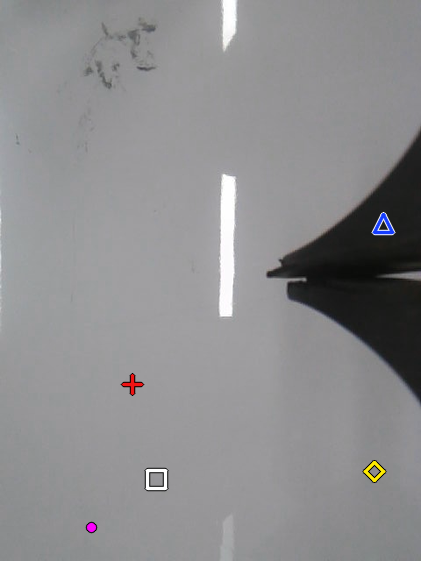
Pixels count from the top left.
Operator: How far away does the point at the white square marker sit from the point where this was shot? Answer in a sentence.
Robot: The depth is 34.1cm.
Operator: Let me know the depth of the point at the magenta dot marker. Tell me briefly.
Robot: 34.7cm from the camera.
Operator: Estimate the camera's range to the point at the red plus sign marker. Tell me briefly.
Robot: Maybe 34.1cm.
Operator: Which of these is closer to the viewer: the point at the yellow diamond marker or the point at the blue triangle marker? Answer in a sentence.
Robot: The point at the blue triangle marker is the nearer one.
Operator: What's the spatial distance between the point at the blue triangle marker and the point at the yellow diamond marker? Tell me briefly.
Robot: Looks like 30.9cm.
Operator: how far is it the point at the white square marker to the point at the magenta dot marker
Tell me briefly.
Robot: Somewhere around 6.7cm.
